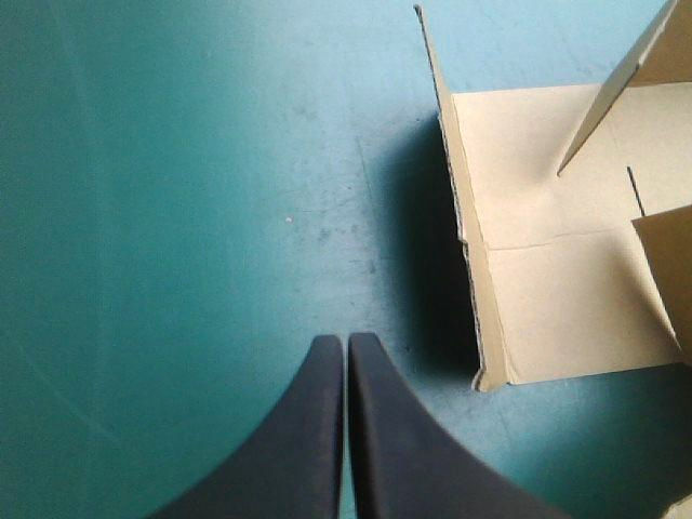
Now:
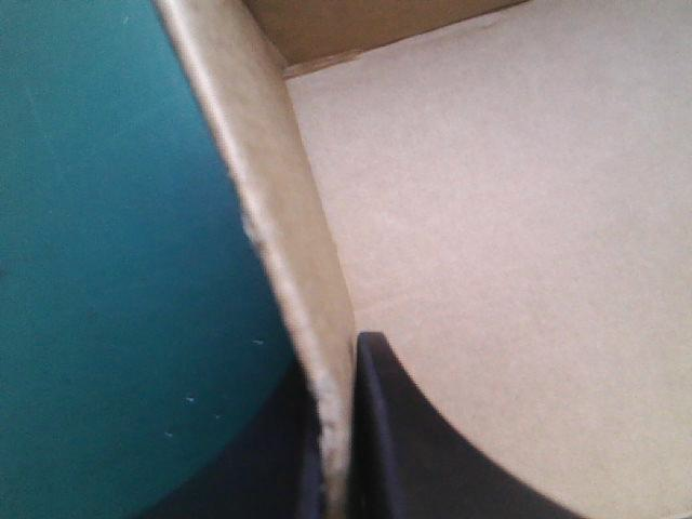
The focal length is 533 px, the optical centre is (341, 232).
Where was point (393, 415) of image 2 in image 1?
on the gripper
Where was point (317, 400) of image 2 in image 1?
on the gripper
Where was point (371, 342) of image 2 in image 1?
on the gripper
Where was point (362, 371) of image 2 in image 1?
on the gripper
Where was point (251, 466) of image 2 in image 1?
on the gripper
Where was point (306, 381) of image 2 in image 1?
on the gripper
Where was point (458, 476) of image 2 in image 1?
on the gripper
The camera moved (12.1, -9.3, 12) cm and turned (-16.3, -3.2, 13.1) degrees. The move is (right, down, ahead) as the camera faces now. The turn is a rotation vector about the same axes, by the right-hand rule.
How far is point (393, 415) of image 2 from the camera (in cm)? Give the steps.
Match in image 1: it moves with the camera, so can't triangulate
Estimated depth ~ 8.2 cm
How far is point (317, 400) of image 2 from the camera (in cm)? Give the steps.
Match in image 1: it moves with the camera, so can't triangulate
Estimated depth ~ 8.8 cm
